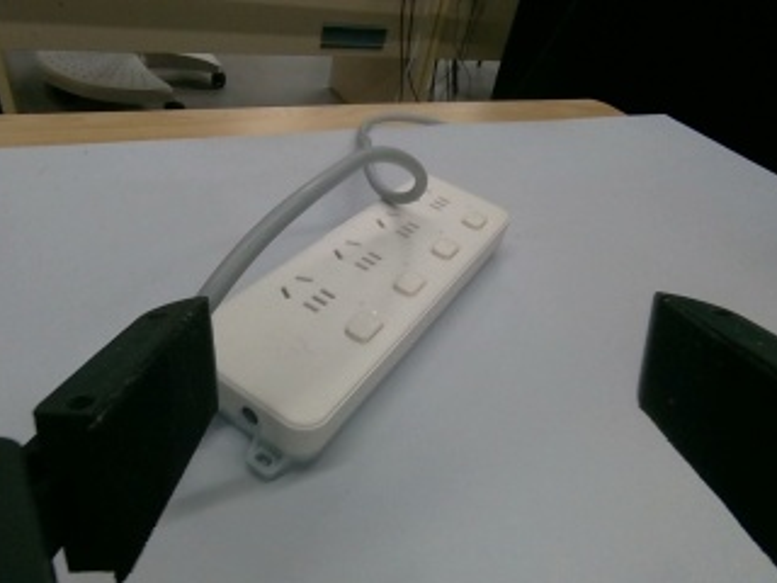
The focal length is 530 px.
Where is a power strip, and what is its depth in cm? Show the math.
Location: (380, 297)
Opposite edges: (288, 261), (400, 358)
Span in the image = √((400 − 288)² + (358 − 261)²) = 148 px
Actual span ≈ 7.3 cm
Depth = focal length × actual span ÷ span in the image = 530 × 7.3 ÷ 148 = 26.1 cm
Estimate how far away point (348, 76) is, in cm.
215.3
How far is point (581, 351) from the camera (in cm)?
29.5
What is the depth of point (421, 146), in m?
0.459
